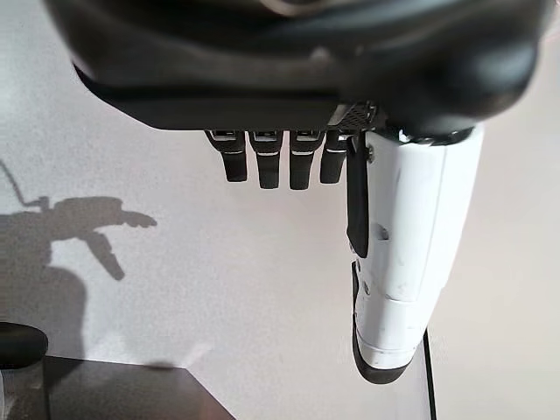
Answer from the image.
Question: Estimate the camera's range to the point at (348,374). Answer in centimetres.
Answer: 102.6 centimetres

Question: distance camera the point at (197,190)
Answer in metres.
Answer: 0.741 metres

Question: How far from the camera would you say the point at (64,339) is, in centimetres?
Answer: 49.8 centimetres

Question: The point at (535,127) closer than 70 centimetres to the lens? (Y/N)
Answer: N

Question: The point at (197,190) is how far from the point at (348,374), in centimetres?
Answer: 84.6 centimetres

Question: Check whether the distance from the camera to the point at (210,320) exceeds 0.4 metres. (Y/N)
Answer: Y

